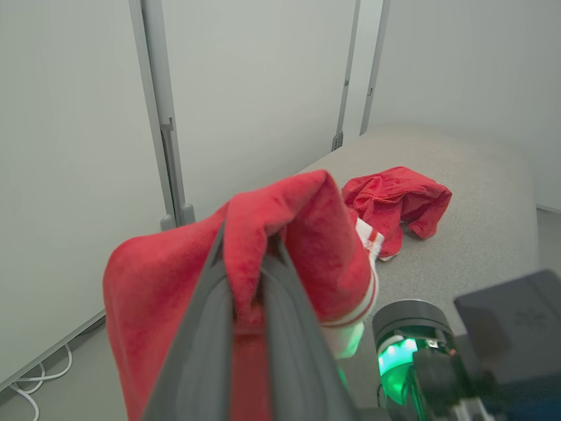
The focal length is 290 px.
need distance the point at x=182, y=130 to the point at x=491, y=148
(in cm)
I get 104.5 centimetres.
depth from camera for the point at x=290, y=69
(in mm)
1037 millimetres from the camera.
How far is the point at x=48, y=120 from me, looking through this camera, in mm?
Maybe 465 millimetres.
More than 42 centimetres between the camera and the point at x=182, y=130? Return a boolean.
true
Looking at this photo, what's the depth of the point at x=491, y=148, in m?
Looks like 1.042 metres.
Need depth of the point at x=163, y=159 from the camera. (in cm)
Its depth is about 71.1 centimetres.
